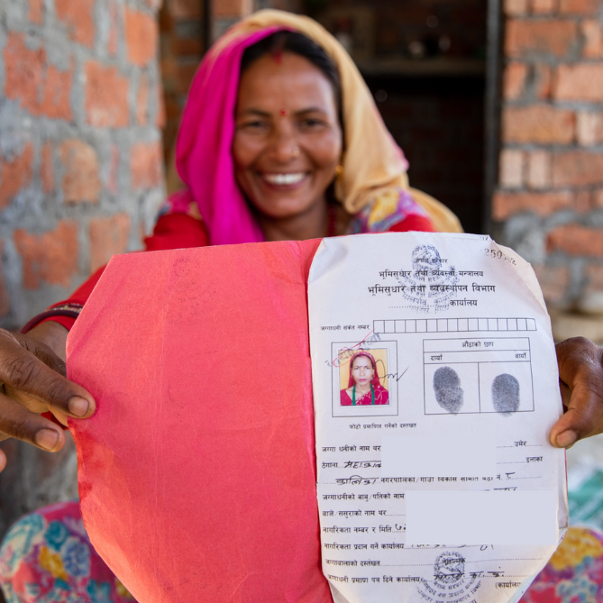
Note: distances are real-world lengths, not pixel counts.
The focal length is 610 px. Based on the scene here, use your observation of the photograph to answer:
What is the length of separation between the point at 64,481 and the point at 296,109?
887 mm

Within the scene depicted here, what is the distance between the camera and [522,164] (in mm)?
2090

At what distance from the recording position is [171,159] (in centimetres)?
256

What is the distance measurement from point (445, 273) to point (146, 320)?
0.30 m

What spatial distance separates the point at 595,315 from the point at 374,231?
52.4 inches

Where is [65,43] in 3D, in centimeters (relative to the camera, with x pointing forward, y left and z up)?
(121, 47, 51)

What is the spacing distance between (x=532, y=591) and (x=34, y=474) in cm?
87

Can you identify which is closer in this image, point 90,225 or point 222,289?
point 222,289

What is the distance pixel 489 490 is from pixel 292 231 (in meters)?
0.82

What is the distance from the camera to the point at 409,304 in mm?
603

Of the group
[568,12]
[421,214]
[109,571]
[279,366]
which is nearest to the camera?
[279,366]

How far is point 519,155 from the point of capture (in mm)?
2084

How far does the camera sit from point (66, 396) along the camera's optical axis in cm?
57

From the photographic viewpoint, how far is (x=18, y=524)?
91 cm

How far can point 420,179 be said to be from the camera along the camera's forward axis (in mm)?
4146

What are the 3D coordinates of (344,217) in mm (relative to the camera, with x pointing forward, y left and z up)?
(1326, -94, 182)

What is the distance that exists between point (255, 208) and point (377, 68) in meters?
2.70

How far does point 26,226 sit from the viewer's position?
1.09m

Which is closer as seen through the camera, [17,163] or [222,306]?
[222,306]

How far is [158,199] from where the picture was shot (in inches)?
67.3

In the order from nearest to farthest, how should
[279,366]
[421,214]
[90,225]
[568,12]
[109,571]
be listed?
[279,366] → [109,571] → [421,214] → [90,225] → [568,12]

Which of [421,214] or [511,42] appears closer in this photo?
[421,214]

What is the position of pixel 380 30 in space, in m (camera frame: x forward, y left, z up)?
(3.98, -0.52, 1.77)
